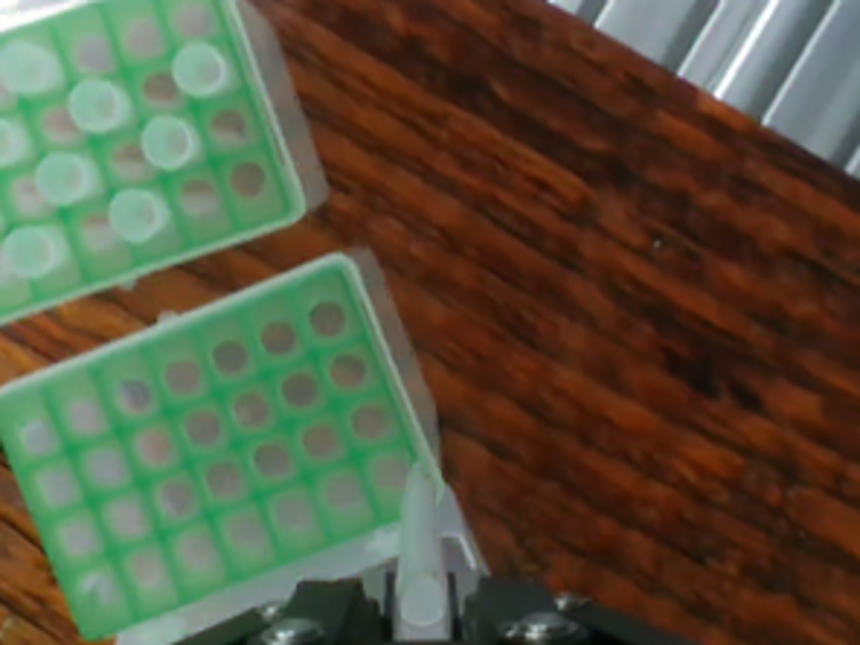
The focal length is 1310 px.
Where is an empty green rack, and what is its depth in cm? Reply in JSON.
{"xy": [219, 448], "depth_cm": 41.0}
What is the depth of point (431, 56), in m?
0.540
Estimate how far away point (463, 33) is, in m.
0.539
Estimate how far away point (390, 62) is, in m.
0.541
